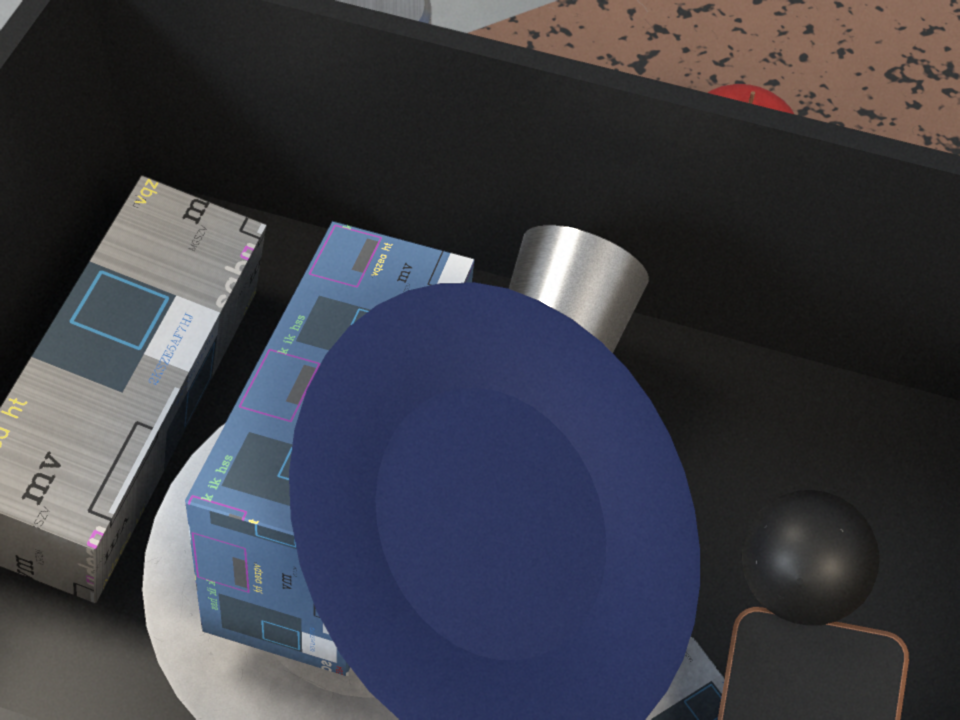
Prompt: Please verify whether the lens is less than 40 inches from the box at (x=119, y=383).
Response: Yes

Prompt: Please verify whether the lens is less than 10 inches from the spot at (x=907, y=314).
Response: No

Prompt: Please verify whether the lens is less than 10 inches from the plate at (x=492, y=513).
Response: No

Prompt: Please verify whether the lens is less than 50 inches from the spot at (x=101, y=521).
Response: Yes

